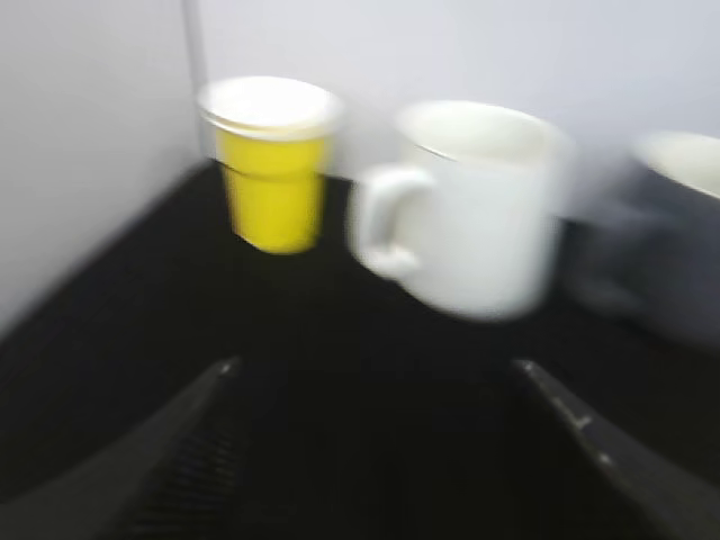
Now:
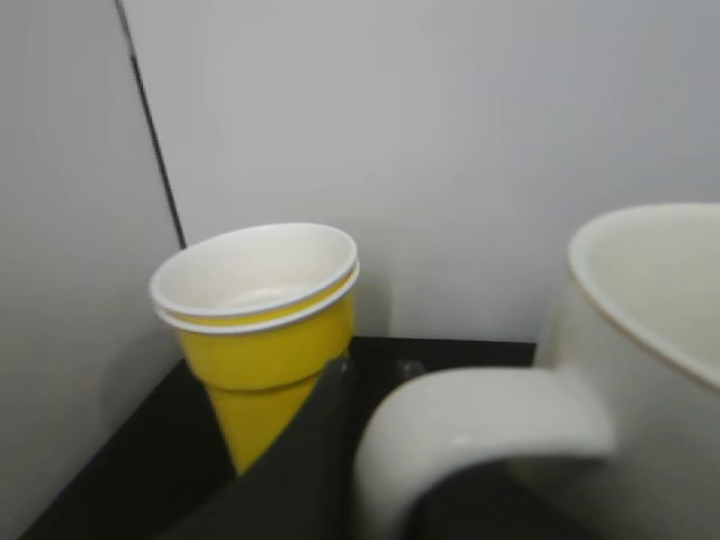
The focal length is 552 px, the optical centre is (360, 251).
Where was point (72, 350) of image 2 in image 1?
[143, 133]
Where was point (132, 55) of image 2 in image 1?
out of view
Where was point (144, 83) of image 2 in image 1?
out of view
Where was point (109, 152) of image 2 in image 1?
out of view
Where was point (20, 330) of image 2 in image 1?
[119, 110]
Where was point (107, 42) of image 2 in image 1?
out of view
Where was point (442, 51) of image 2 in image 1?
out of view
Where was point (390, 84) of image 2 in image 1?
out of view
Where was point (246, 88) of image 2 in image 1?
out of view
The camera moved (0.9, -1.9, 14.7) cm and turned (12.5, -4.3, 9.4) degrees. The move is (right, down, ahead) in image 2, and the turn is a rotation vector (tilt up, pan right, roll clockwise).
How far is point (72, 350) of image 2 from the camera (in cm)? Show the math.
In image 1: (143, 133)
Lens distortion: small
Without the rotation = (143, 133) rotated by (-12.5, 4.3, -9.4) degrees = (187, 288)
Parallax in x = 187 − 72 = 115 px
Pixels from centre = 187 − 360 = -173 px
Depth = (focal length × move right − pixels from centre × move ahead) ÷ parallax = (552 × 0.9 − (-173) × 14.7) ÷ 115 = (496.8 − (-2543.1)) ÷ 115 = 3039.9 ÷ 115 = 26.4 cm
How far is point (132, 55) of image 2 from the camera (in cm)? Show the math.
In image 1: out of view, so can't triangulate
Depth ≈ 32.6 cm
